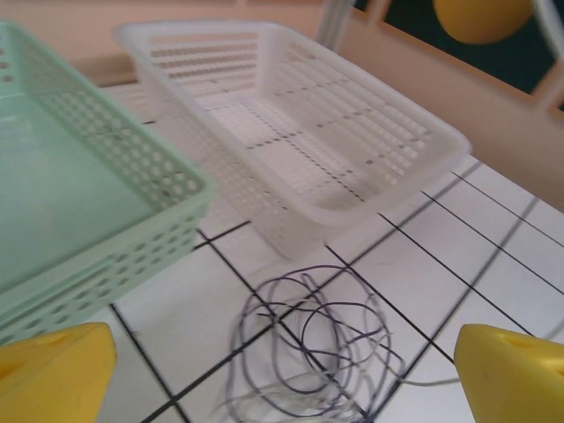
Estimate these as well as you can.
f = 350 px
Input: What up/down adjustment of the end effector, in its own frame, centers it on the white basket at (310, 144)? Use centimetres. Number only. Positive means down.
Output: 6.0
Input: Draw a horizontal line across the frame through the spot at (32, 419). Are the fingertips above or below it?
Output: above
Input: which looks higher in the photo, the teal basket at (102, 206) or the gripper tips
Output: the teal basket at (102, 206)
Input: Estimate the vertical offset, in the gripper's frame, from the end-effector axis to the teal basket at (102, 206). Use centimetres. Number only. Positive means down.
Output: 6.8
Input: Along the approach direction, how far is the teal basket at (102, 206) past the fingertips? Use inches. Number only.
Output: 9.0
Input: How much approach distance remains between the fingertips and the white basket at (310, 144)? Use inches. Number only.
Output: 16.4
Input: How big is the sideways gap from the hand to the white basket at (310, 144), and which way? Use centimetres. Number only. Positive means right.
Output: 3.9
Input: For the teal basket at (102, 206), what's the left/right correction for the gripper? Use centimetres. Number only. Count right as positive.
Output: -17.1
